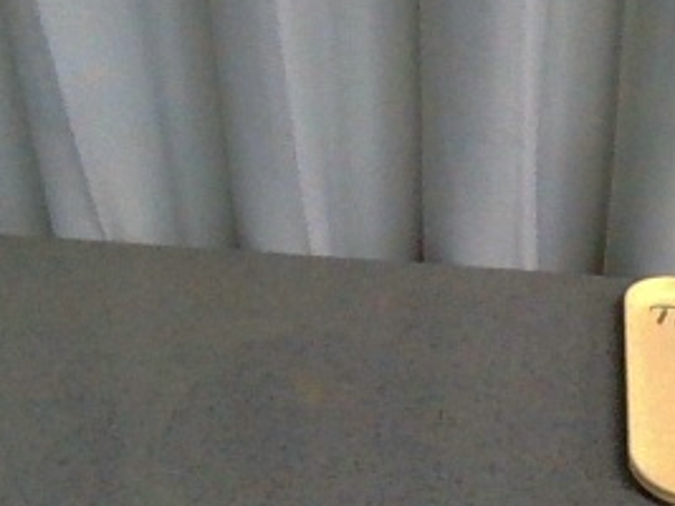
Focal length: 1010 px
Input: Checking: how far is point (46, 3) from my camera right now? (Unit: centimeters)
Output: 65.3 cm
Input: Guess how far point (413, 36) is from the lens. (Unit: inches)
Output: 25.8 in
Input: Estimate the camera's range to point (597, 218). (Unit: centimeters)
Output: 69.9 cm
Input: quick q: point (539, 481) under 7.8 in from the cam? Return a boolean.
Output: false
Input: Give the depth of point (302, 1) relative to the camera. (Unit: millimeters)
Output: 644 mm
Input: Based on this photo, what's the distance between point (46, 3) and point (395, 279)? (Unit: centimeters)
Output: 27.6 cm
